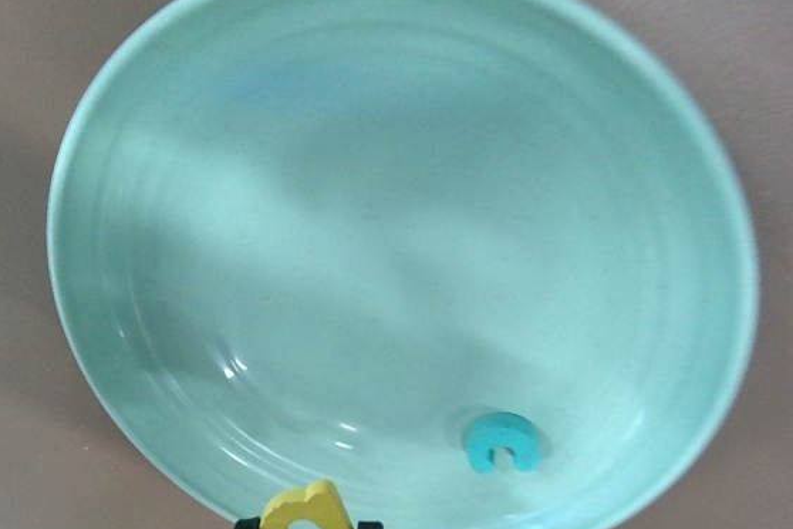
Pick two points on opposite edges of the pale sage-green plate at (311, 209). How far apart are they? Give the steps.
Real size ≈ 19.0 cm
Opposite edges: (51, 285), (756, 285)
Size in pixels = 756 − 51 = 705 px
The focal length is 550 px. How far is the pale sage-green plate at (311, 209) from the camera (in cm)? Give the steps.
Depth = focal length × real size ÷ size in pixels = 550 × 19.0 ÷ 705 = 14.8 cm
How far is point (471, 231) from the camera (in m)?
0.157
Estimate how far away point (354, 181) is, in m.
0.156
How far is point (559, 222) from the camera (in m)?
0.150
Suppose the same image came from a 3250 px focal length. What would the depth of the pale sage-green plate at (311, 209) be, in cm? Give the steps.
Depth = focal length × real size ÷ size in pixels = 3250 × 19.0 ÷ 705 = 87.6 cm
